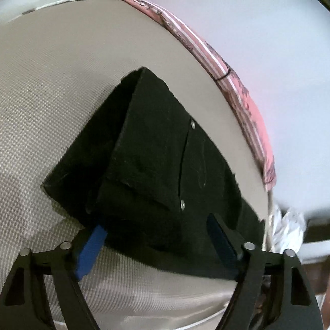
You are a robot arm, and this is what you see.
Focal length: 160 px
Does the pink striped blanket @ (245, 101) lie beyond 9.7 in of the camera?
yep
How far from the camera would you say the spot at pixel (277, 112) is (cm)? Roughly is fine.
57 cm
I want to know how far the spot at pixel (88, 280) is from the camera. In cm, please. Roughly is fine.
11 cm
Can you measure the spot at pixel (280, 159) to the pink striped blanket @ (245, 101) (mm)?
564 mm
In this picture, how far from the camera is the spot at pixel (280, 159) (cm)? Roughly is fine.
76 cm
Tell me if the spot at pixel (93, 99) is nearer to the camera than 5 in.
nope
